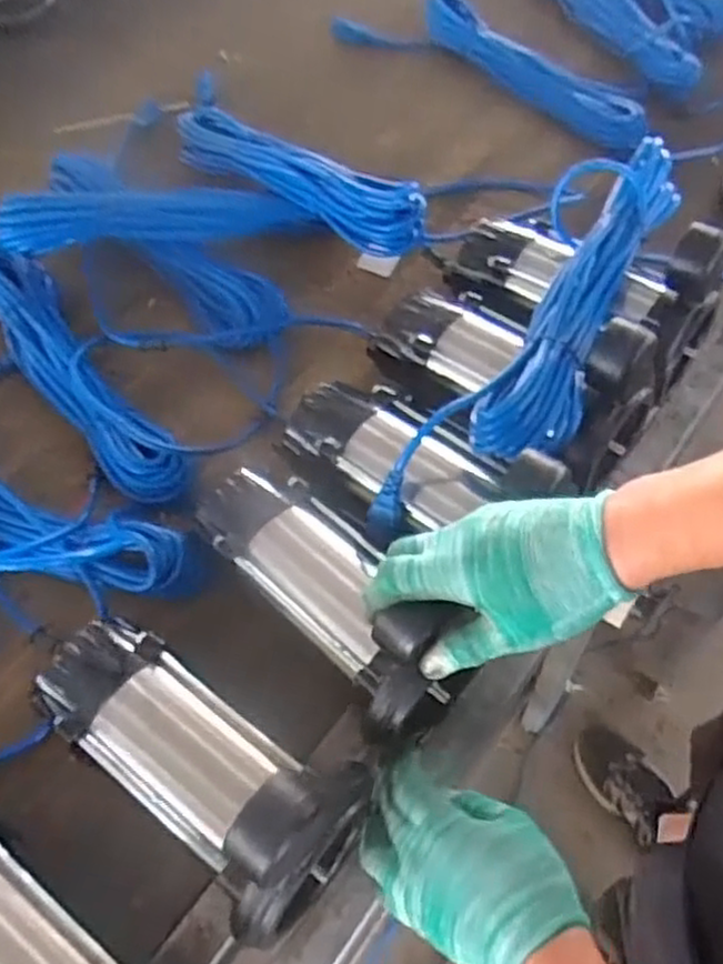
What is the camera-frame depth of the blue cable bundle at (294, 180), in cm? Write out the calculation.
Edges: (180, 136), (425, 231)
Real size across the line of sight ≈ 27.6 cm
Size in pixels = √((425 − 180)² + (231 − 136)²) = 263 px
Focal length ≈ 780 px
Depth = focal length × real size / size in pixels = 780 × 27.6 / 263 = 81.9 cm
